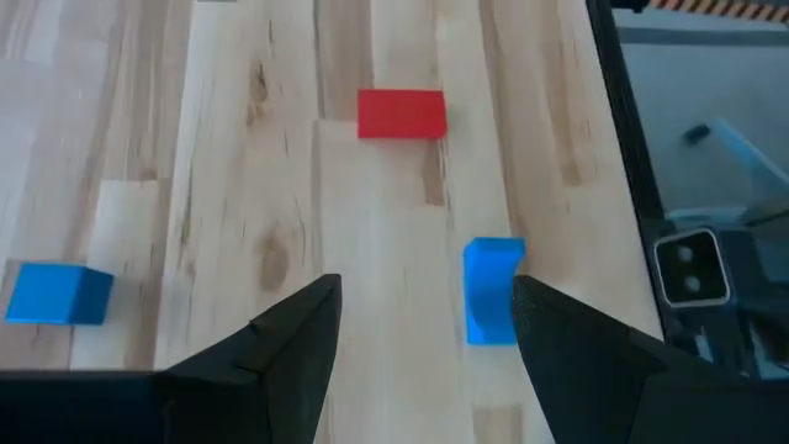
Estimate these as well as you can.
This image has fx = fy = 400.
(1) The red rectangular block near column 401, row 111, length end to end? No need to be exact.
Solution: Around 0.06 m
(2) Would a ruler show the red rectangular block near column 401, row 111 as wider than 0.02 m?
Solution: Yep
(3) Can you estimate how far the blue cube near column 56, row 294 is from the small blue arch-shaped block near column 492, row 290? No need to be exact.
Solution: Around 0.23 m
